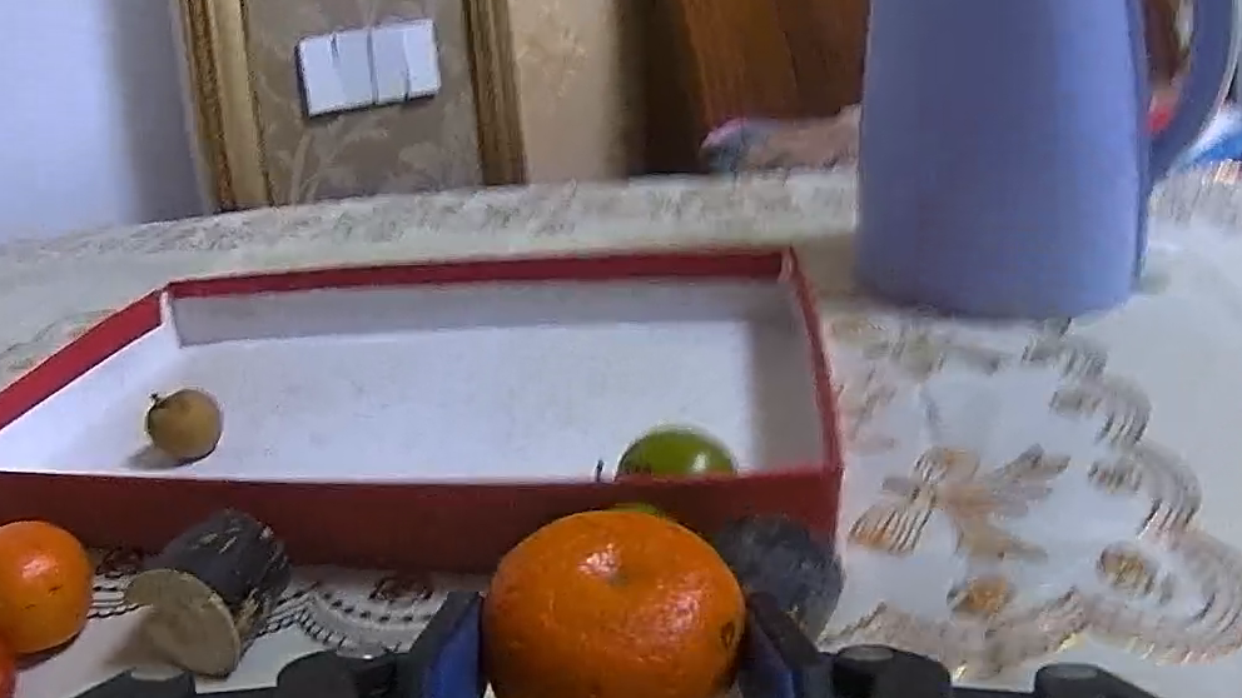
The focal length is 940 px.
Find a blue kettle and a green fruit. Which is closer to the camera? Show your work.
Blue kettle: at (1014, 93), depth: about 37.8 cm
Green fruit: at (676, 455), depth: about 25.7 cm
Depths: 25.7 < 37.8
Answer: green fruit
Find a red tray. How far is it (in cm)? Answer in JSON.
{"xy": [376, 512], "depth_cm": 25.2}
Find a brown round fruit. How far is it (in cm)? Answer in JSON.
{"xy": [184, 427], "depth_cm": 33.1}
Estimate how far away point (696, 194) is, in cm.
67.3
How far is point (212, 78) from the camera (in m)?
0.956
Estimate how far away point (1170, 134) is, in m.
0.402
